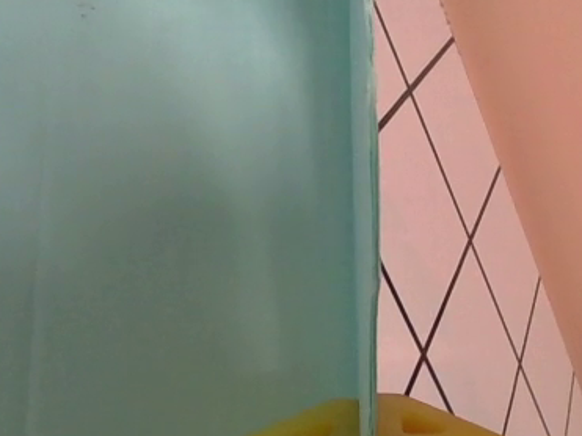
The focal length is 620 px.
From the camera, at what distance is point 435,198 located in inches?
13.28

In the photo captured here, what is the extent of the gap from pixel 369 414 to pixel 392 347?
0.663ft

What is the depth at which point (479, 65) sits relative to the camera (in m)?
0.434

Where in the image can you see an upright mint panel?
[102,212]

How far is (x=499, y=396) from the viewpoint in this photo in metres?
0.363

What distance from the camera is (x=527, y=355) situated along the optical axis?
0.418 m

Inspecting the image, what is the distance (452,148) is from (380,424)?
31.3 cm

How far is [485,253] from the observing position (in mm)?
385

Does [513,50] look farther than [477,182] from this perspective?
Yes

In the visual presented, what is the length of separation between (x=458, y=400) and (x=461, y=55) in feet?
0.801

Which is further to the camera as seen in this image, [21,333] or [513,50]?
[513,50]

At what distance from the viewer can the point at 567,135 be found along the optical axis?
437mm

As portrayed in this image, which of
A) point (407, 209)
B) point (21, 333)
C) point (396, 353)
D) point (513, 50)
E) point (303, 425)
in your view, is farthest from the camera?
point (513, 50)

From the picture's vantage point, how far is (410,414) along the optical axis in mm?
82

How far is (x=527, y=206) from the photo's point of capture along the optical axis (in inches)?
18.62

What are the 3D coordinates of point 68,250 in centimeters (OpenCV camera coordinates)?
(-5.1, 0.7, 14.8)

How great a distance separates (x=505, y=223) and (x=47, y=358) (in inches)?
13.80

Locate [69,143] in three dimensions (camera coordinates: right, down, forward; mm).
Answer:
(-51, -17, 149)
